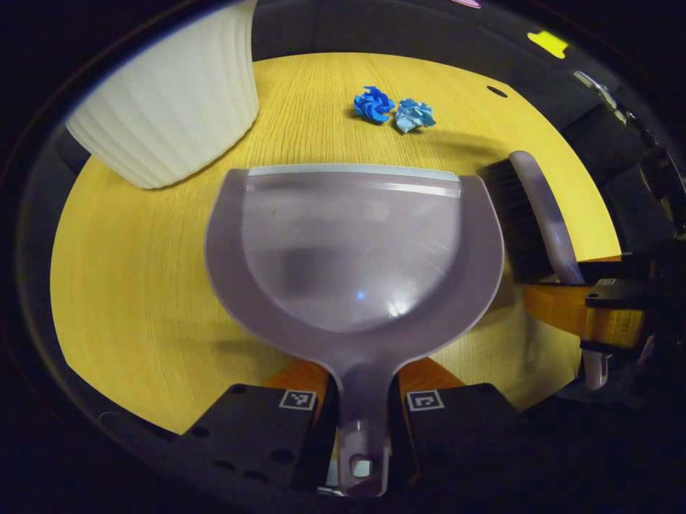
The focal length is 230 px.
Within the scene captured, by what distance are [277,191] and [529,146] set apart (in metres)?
0.35

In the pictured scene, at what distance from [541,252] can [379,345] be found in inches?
6.10

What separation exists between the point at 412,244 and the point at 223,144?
194 mm

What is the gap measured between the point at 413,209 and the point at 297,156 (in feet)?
0.37

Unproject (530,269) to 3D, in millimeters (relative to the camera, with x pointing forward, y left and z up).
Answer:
(144, -156, -12)

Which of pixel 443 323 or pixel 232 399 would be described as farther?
pixel 443 323

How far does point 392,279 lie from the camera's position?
14.4 centimetres

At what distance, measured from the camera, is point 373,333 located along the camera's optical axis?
0.13 metres

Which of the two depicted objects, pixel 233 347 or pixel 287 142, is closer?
pixel 233 347

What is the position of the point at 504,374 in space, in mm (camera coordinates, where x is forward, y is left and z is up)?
(134, -135, -114)

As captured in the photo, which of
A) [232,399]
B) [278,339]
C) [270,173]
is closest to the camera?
[232,399]

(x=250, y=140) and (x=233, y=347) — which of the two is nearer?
(x=233, y=347)

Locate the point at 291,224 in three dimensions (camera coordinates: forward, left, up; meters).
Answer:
(0.153, 0.036, 0.026)

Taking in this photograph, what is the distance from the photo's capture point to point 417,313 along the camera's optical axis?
13.4 centimetres

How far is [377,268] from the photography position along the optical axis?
147mm

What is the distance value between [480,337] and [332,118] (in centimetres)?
26.9

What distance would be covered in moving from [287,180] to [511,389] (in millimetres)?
276

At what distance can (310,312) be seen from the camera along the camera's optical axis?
13.8 centimetres

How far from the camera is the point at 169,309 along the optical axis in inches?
5.46

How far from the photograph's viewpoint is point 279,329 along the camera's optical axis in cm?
11.8

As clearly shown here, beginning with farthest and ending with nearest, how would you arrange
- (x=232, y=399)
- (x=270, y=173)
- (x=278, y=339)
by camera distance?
(x=270, y=173)
(x=278, y=339)
(x=232, y=399)

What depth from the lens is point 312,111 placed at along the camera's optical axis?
0.662 ft

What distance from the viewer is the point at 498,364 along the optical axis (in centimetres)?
13.7
